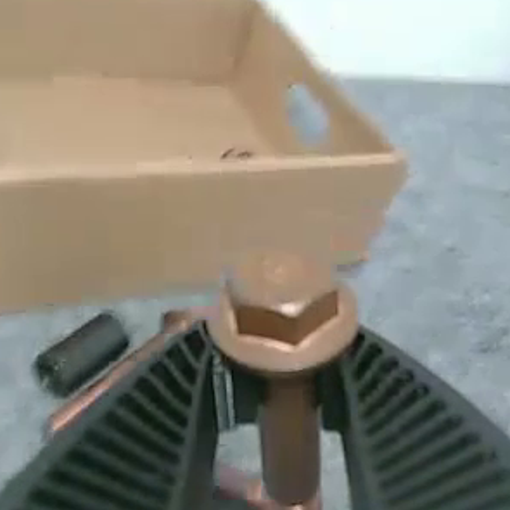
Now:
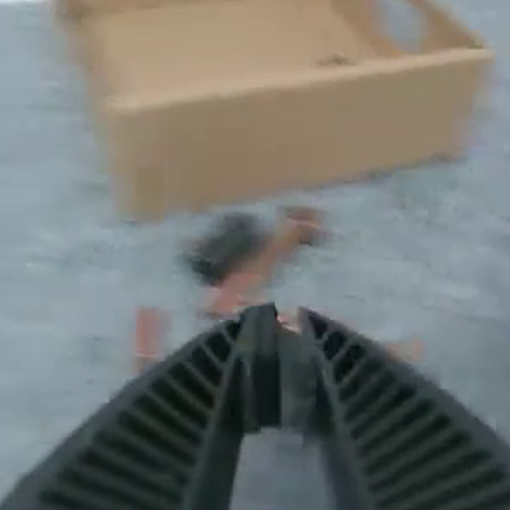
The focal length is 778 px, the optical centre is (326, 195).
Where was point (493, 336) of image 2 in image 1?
hidden
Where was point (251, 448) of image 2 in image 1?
out of view
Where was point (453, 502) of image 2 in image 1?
on the gripper
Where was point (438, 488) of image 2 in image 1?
on the gripper
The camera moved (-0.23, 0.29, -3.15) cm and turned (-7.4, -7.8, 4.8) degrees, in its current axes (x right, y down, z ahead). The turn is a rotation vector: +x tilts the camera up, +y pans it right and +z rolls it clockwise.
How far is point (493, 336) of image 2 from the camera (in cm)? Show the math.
Same point in image 1: hidden, so can't triangulate
Depth: about 34.2 cm
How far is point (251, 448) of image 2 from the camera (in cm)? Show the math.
Same point in image 1: out of view, so can't triangulate
Depth: about 28.7 cm
